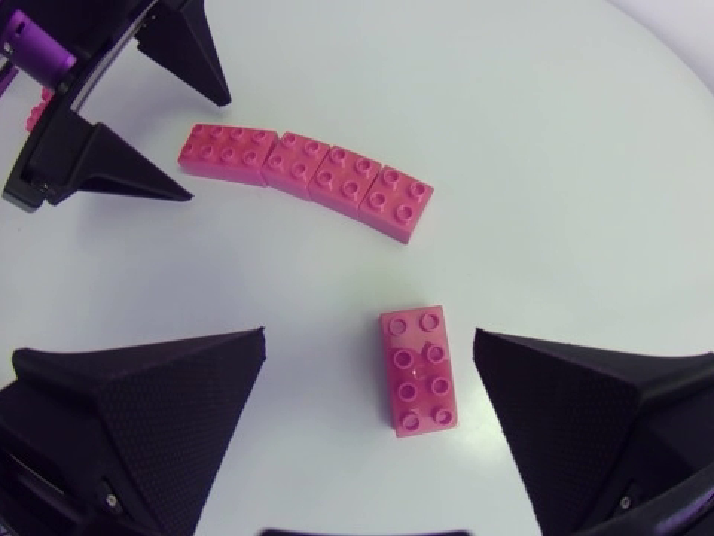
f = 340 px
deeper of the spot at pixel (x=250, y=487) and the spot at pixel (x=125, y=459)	The spot at pixel (x=250, y=487)
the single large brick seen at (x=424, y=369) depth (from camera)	6 in
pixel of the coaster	Not in frame
